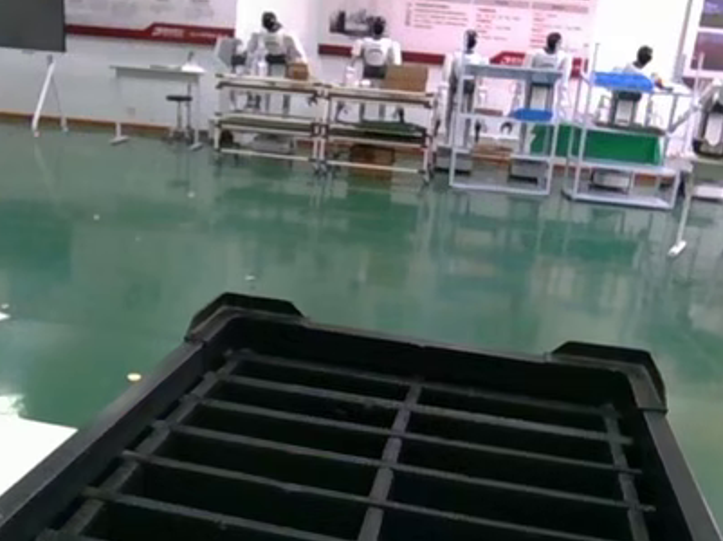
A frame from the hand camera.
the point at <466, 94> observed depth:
5.88 m
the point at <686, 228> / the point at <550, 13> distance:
2.09 m
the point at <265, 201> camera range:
4.99 m
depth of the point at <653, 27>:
5.77 m
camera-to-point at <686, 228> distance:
5.26 m
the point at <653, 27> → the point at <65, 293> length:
5.01 m
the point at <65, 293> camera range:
3.03 m
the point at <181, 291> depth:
3.18 m
